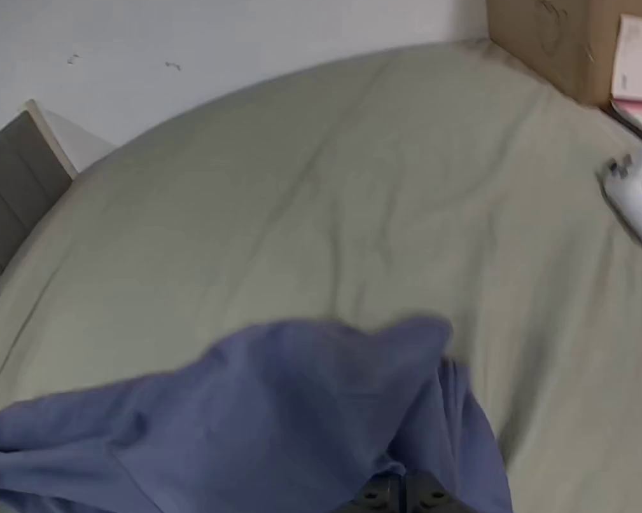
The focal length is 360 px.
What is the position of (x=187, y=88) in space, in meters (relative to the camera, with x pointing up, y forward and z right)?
(0.554, 1.084, -0.450)

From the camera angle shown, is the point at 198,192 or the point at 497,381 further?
the point at 198,192

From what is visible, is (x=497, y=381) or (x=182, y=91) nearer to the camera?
(x=497, y=381)

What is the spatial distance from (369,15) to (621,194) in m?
0.923

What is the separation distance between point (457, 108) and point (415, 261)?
33.8cm

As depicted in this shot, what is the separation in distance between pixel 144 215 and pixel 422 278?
0.478 metres

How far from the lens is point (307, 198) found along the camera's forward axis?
40.9 cm

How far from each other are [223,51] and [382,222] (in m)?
0.975

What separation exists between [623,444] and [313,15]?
1149 mm

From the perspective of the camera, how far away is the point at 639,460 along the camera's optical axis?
0.399 ft

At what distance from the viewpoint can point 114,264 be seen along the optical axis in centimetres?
47.8

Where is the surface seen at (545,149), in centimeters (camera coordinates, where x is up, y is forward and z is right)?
(13.9, 36.1, 25.4)

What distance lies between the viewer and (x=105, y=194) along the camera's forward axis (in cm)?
78.1

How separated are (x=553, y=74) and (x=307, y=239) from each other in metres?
0.569

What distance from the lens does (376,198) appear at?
1.205ft

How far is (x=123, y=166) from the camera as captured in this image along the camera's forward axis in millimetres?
903

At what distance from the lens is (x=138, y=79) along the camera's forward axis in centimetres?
105.3

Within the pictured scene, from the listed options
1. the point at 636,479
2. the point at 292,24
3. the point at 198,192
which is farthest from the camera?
the point at 292,24

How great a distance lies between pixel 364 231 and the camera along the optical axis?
334 mm

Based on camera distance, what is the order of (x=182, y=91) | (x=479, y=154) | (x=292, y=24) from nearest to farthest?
(x=479, y=154), (x=292, y=24), (x=182, y=91)

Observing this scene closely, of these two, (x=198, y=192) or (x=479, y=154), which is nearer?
(x=479, y=154)

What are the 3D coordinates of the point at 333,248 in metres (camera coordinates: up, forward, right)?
(0.007, 0.328, 0.011)

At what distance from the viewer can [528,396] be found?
0.577ft
